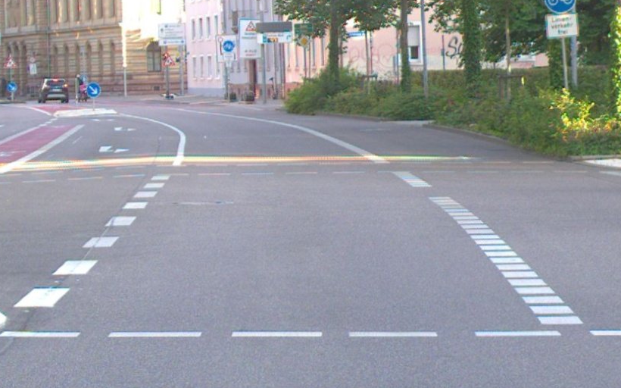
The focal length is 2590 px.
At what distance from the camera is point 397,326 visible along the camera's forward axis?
621 inches

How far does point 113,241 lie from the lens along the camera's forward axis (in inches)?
937

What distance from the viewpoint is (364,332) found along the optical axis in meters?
15.6

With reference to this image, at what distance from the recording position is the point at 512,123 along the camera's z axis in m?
57.7

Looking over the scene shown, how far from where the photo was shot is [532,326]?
15.7 m

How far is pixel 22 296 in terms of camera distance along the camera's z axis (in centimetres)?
1803

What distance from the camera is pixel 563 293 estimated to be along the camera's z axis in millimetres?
18051

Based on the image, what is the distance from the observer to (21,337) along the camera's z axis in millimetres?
15111
